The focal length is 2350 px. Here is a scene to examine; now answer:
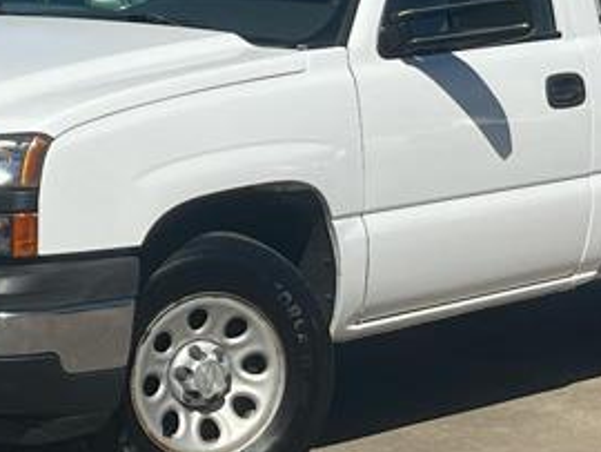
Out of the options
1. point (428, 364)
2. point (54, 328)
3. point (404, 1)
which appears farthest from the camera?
point (428, 364)

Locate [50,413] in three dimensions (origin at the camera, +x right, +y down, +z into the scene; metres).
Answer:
(-0.70, 0.52, 6.61)

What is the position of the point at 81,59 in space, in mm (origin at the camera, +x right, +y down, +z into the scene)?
(-659, -501, 7032)

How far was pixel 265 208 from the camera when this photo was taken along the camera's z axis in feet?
24.2

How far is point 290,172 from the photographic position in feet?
23.5

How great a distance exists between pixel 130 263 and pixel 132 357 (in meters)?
0.33

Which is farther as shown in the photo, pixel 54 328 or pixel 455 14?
pixel 455 14

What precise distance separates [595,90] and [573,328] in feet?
6.56

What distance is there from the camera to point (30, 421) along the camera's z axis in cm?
665

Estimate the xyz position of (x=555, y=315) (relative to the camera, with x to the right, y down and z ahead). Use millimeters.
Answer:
(1116, 389, 10342)

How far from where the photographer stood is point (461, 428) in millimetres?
8195

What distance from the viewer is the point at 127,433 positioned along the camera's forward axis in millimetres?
6883

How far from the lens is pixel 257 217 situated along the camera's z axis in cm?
741

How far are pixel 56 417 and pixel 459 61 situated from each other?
6.50ft

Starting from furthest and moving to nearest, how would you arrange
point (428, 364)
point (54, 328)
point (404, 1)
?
point (428, 364)
point (404, 1)
point (54, 328)

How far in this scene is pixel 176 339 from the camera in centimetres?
702

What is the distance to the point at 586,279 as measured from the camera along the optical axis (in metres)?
8.48

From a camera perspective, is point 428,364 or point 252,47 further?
point 428,364

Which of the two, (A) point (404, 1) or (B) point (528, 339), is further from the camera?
(B) point (528, 339)

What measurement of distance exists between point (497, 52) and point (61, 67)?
67.7 inches

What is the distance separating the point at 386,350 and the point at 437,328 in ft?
1.69

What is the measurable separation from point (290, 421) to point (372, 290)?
24.5 inches

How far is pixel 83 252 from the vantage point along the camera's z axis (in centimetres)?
664
